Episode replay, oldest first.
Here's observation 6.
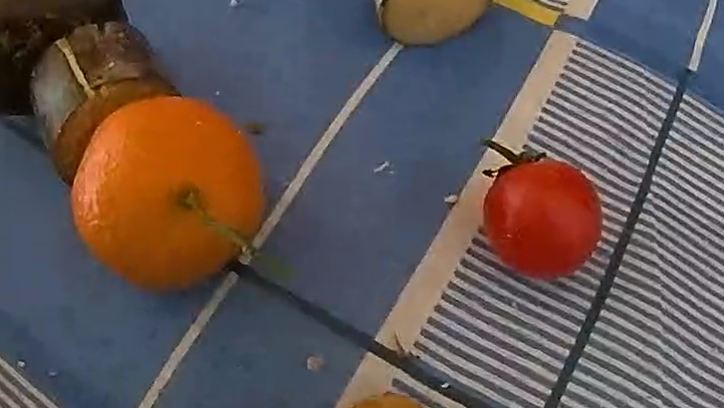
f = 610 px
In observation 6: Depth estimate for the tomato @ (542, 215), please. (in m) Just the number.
0.124
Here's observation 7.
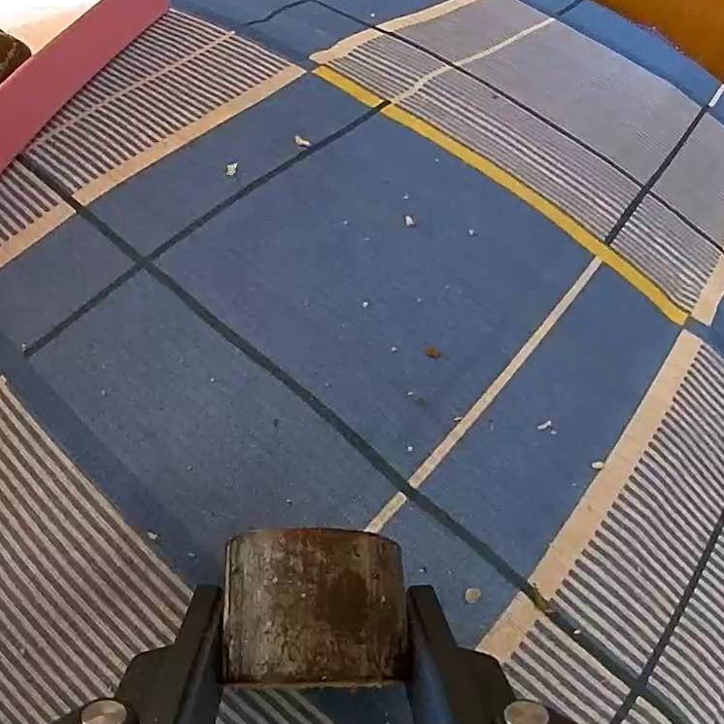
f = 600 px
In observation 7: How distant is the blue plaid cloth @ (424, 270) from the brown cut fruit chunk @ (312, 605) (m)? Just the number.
0.108
